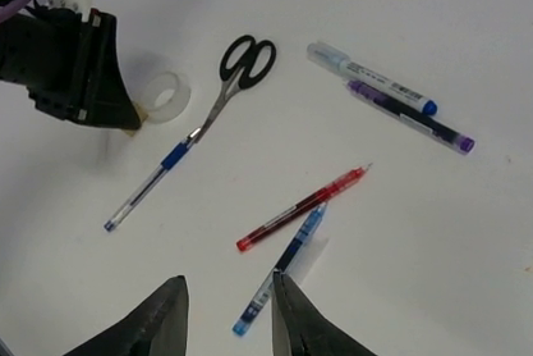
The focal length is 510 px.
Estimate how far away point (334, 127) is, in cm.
40.7
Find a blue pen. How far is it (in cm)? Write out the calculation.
Position in the image: (304, 234)
Edges: (236, 334), (325, 204)
Span in the image = sqrt((325 - 236)^2 + (334 - 204)^2) = 158 px
Actual span: about 11.9 cm
Depth = focal length * actual span / span in the image = 510 * 11.9 / 158 = 38.4 cm
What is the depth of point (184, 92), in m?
0.497
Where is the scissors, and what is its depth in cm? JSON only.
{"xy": [237, 74], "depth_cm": 48.1}
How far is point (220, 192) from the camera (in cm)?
44.2
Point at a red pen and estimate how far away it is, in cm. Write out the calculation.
Position in the image: (336, 187)
Edges: (237, 247), (370, 166)
Span in the image = sqrt((370 - 237)^2 + (247 - 166)^2) = 156 px
Actual span: about 12.1 cm
Depth = focal length * actual span / span in the image = 510 * 12.1 / 156 = 39.6 cm
